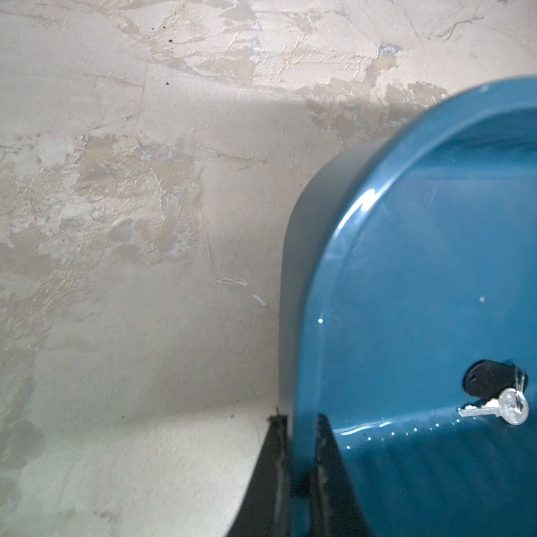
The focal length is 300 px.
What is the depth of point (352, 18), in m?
0.255
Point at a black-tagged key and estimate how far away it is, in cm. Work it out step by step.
Position in the image: (488, 378)
Endpoints: (492, 399), (498, 362)
Apparent size = sqrt((498 - 492)^2 + (399 - 362)^2) = 37 px
Actual size ≈ 2.1 cm
Depth = focal length * actual size / apparent size = 300 * 2.1 / 37 = 17.0 cm
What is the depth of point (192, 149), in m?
0.196
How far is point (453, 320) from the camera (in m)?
0.154
